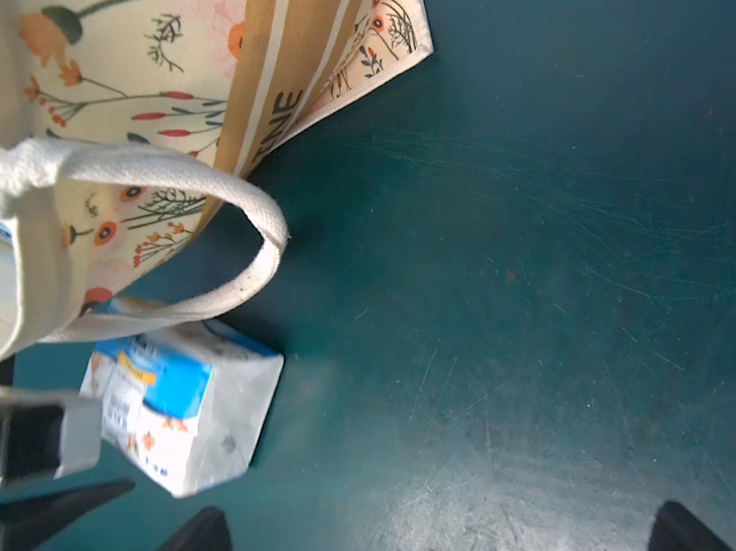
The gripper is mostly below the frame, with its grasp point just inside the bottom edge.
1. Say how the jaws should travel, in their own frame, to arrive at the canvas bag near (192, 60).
left 0.111 metres, then up 0.081 metres, then forward 0.169 metres
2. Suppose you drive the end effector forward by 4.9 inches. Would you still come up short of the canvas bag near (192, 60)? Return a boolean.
true
